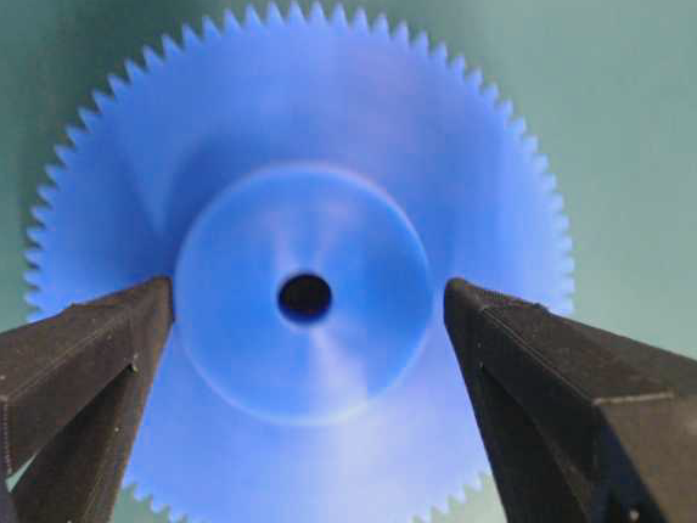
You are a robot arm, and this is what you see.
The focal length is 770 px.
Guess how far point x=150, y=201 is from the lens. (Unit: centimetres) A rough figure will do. around 16 cm
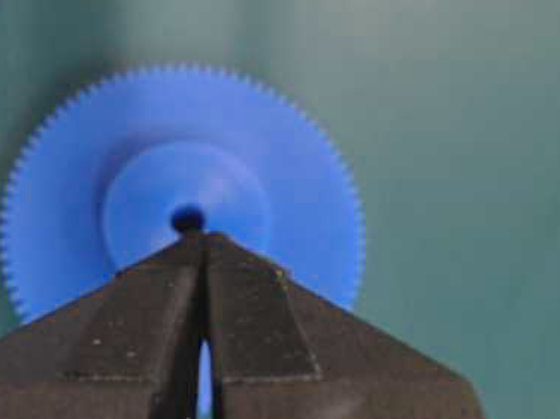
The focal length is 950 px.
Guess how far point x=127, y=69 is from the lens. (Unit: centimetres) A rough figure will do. around 35 cm
